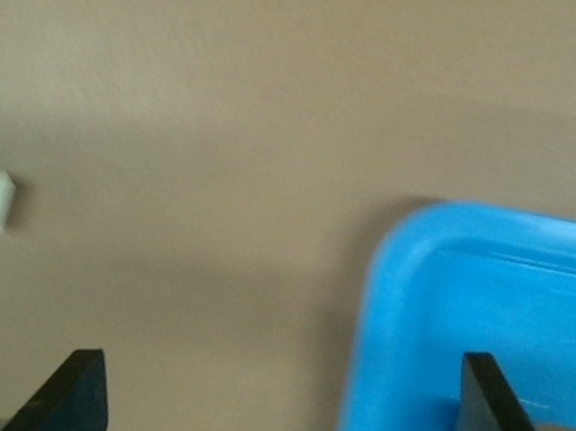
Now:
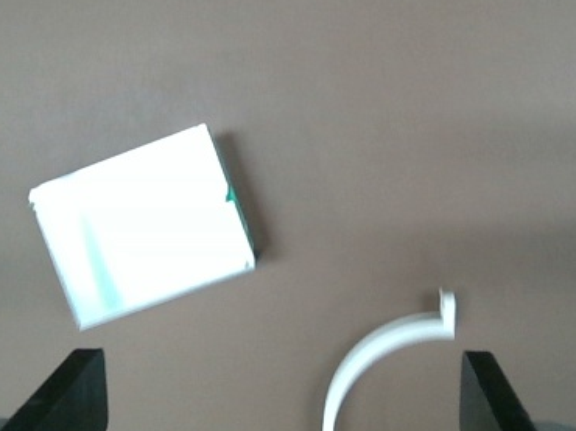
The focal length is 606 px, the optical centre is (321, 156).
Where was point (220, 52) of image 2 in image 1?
out of view
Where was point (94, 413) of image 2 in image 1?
on the gripper
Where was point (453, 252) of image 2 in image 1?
[29, 125]
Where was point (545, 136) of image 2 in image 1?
out of view
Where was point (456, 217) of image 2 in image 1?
[43, 72]
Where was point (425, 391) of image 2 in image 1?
out of view
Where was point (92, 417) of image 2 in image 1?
on the gripper
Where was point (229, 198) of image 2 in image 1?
out of view
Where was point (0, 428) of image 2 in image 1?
on the gripper
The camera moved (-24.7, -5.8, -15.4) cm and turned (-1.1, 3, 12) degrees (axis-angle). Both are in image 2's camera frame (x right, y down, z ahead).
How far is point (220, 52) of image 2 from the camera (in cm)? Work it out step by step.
In image 1: out of view, so can't triangulate
Depth by eye: about 43.2 cm
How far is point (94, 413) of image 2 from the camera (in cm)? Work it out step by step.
In image 1: it moves with the camera, so can't triangulate
Depth by eye: about 14.4 cm
